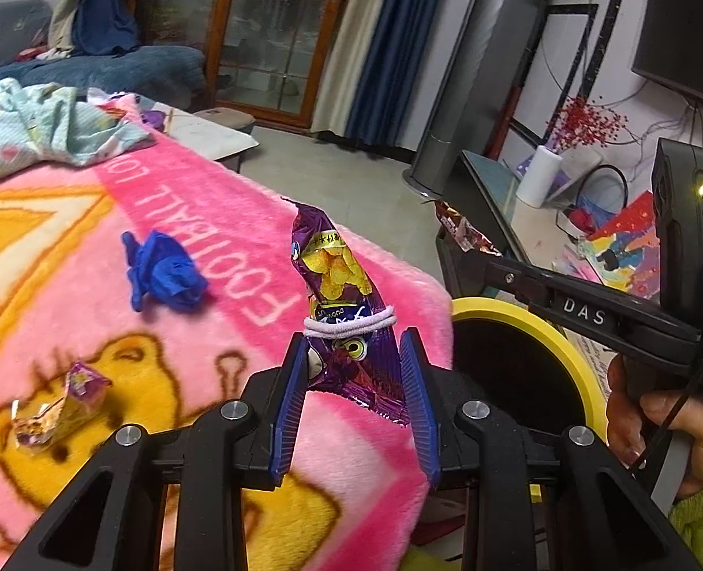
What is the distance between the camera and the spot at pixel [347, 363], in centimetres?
12.0 centimetres
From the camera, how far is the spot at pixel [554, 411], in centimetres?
41.3 centimetres
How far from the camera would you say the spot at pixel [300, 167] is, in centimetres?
181.5 centimetres
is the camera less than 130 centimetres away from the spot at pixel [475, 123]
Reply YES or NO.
NO
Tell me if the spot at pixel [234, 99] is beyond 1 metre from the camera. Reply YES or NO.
YES
